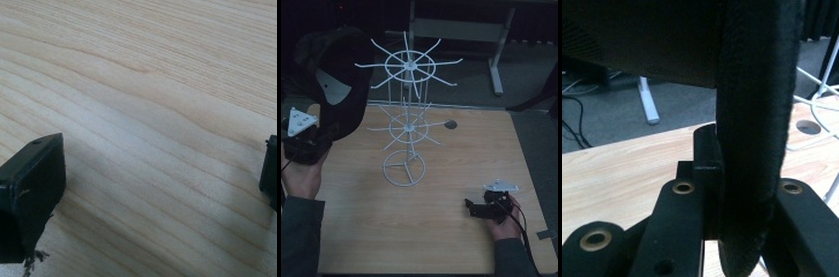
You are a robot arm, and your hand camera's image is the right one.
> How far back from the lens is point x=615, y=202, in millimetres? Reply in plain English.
The depth of point x=615, y=202 is 391 mm.
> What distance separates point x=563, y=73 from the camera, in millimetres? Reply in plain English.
The camera is separated from point x=563, y=73 by 1823 mm.
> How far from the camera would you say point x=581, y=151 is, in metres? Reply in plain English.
From where the picture was taken, point x=581, y=151 is about 0.474 m away.
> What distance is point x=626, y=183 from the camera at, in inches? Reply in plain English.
The estimated depth of point x=626, y=183 from the camera is 16.5 in.
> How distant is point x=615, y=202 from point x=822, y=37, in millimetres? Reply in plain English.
distance from point x=822, y=37 to point x=615, y=202 is roughly 2286 mm
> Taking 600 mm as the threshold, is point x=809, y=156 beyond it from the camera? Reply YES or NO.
NO
